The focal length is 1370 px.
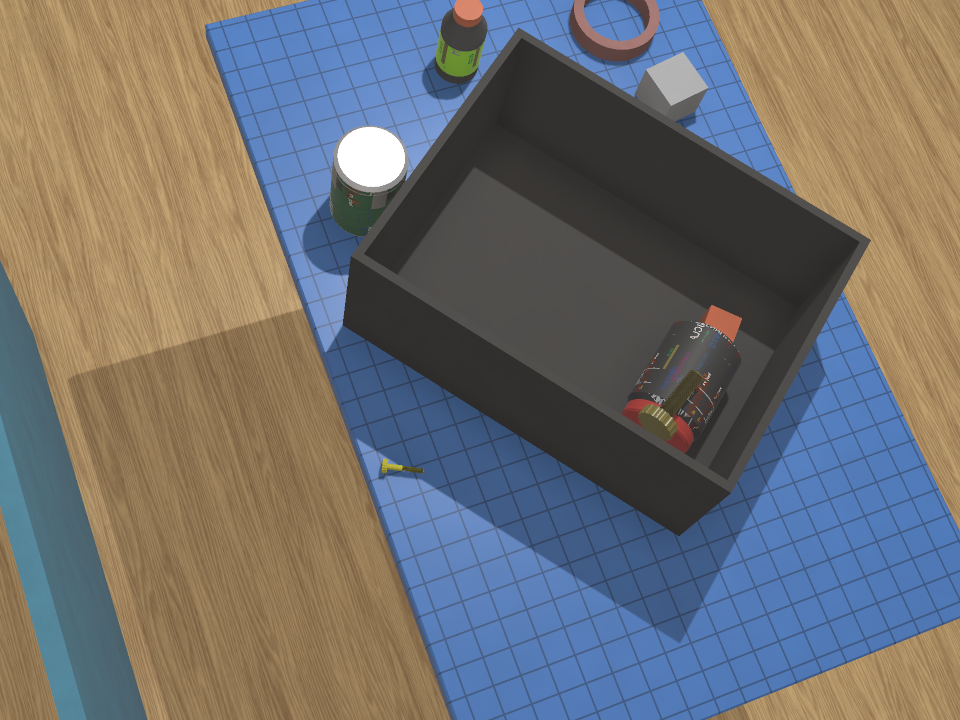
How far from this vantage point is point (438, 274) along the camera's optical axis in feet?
4.693

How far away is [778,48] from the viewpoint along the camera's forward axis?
8.094 feet

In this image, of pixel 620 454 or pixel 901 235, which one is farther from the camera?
pixel 901 235

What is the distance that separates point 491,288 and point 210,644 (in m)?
0.826

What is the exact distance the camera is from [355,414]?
1369 mm

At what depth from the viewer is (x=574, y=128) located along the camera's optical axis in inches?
56.17

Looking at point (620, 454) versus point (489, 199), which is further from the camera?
point (489, 199)

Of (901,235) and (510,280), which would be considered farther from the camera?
(901,235)

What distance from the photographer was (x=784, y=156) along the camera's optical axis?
7.841ft

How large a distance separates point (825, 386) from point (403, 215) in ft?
1.600

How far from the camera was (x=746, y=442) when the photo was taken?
4.079ft

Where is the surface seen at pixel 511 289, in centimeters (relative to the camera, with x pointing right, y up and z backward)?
(3.3, 7.4, -143.6)

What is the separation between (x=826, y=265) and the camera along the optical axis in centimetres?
138.2

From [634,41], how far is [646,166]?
202mm

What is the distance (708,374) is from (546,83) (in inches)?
13.19

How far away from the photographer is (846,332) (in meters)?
1.476

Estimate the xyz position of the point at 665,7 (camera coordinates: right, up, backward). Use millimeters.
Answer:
(215, 408, -1590)
